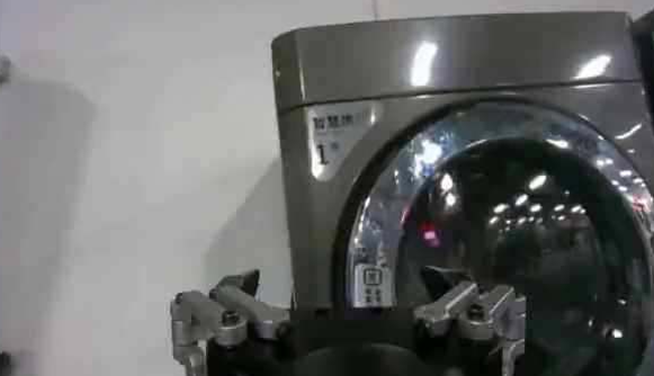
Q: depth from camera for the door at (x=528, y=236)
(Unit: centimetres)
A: 65.6 centimetres
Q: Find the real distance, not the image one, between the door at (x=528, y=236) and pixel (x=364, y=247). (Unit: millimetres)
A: 320 millimetres
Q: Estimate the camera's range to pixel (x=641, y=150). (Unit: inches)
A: 26.2 inches
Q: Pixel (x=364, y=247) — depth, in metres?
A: 0.551 metres
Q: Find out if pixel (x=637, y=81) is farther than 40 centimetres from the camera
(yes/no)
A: yes
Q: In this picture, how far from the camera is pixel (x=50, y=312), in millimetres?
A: 1166 millimetres
